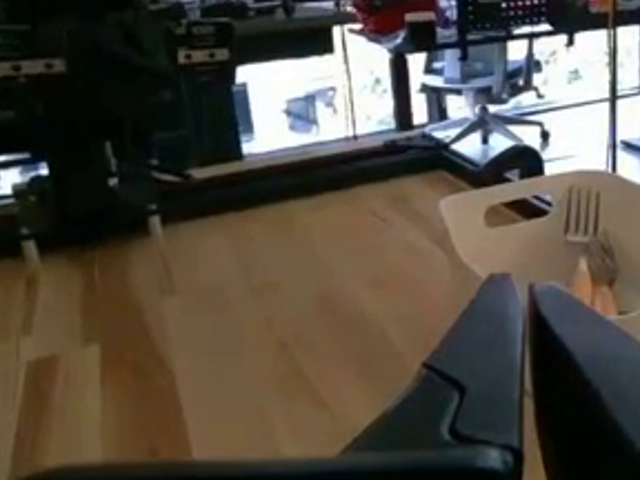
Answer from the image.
Which is nearest the camera out of pixel column 476, row 12 and pixel column 332, row 41?
[1] pixel column 476, row 12 [2] pixel column 332, row 41
Answer: 2
From this vantage point, how far off is pixel column 583, row 136?
[1] 11.7 ft [2] 5.7 ft [3] 2.8 ft [4] 1.4 ft
Answer: 1
Check which of pixel column 270, row 434 and pixel column 383, row 30 is farther from the camera.
[1] pixel column 270, row 434 [2] pixel column 383, row 30
Answer: 2
Taking depth into account, what's the distance between pixel column 632, row 296 and pixel column 178, row 152?
[1] 21.0 ft [2] 10.7 ft
Answer: 2
Assess if pixel column 178, row 152 is at a larger distance from the camera than pixel column 632, row 296.
[1] No [2] Yes
Answer: 2
